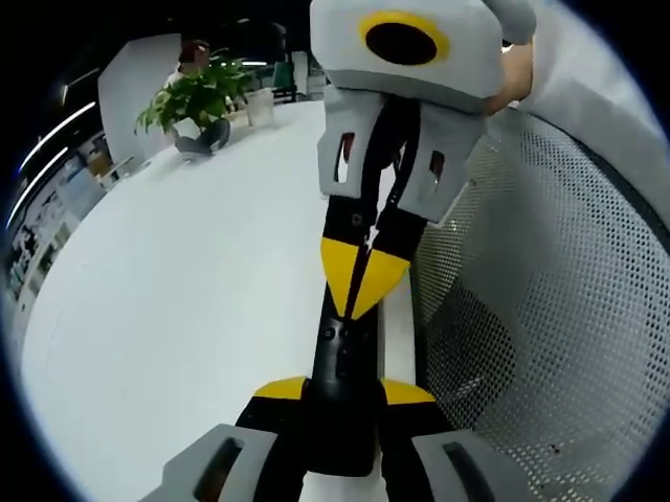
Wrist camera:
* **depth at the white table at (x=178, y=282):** 0.182 meters
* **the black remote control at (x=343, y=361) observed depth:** 0.128 meters
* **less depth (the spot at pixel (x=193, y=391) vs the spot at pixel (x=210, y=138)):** the spot at pixel (x=193, y=391)
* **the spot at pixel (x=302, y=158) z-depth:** 0.369 meters
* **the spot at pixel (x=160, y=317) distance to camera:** 0.154 meters
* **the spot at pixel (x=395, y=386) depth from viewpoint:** 0.092 meters
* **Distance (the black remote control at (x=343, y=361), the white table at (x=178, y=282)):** 0.186 meters
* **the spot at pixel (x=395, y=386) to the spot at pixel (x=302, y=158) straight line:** 0.394 meters
